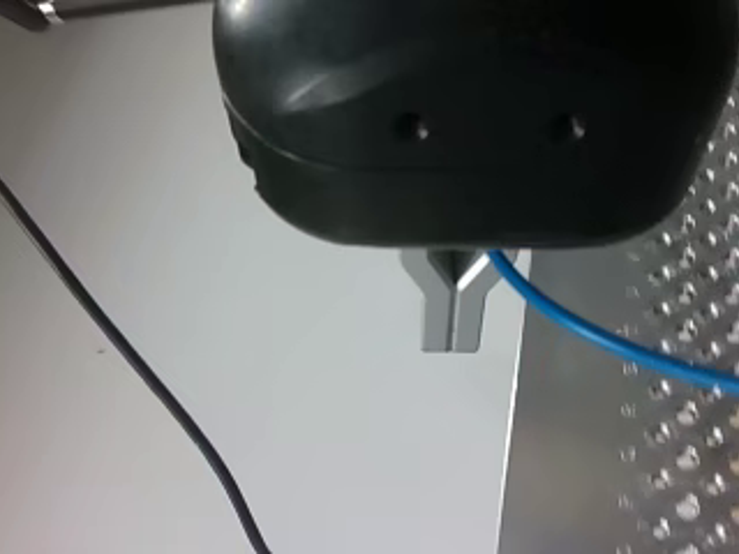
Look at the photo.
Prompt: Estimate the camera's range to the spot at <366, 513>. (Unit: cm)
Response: About 31.0 centimetres.

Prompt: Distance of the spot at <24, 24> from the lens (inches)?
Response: 28.2 inches from the camera.

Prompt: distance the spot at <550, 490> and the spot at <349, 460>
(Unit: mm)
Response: It comes to 94 millimetres.

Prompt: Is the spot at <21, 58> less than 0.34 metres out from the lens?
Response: no

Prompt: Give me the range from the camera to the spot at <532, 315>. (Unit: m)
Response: It's about 0.337 metres away.

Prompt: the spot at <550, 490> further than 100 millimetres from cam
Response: yes

